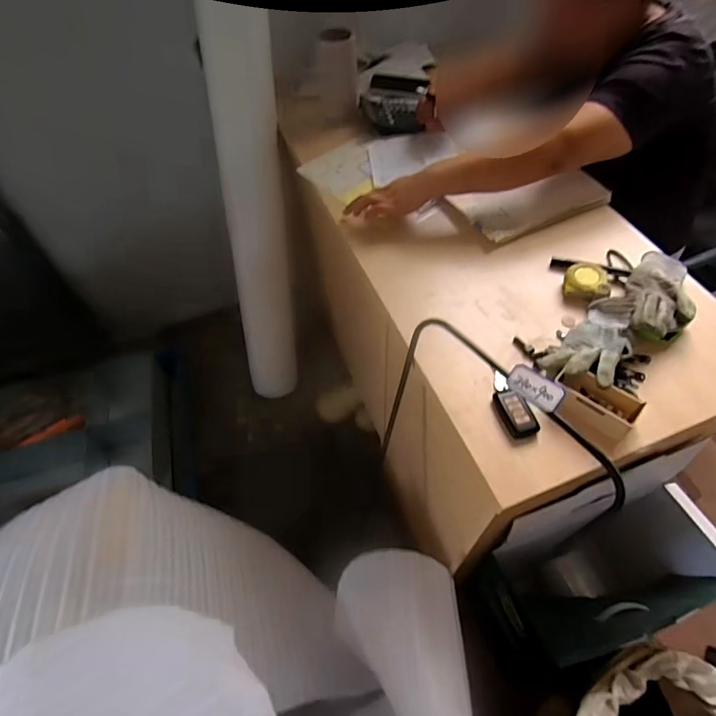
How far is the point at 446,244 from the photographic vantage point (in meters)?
0.838

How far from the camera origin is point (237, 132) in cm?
108.0

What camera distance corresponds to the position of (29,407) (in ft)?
4.110

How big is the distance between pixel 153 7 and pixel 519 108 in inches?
43.01

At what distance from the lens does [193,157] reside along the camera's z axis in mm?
1613

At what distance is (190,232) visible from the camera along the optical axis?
1716 millimetres

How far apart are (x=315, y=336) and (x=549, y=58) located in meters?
0.909

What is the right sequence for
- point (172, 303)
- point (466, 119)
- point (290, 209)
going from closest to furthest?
point (466, 119) < point (290, 209) < point (172, 303)

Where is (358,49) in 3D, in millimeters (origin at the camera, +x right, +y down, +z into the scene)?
(2, -683, 1029)

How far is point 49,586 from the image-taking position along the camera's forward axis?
74.5 centimetres

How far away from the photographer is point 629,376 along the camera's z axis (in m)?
0.669

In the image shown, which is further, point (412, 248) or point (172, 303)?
point (172, 303)

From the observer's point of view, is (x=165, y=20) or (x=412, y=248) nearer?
(x=412, y=248)

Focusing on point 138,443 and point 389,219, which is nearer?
point 389,219

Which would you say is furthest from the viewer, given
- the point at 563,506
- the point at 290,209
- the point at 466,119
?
the point at 290,209

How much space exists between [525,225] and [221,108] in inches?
28.30

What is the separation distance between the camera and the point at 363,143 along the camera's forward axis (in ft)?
3.339

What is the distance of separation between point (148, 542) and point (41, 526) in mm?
189

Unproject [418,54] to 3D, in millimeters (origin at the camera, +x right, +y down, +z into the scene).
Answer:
(157, -793, 1212)

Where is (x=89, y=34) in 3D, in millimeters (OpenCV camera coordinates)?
(-731, -881, 1264)

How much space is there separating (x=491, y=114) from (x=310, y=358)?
33.20 inches

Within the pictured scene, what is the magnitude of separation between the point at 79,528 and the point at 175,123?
4.259 feet

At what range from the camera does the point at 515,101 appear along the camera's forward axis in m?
1.022
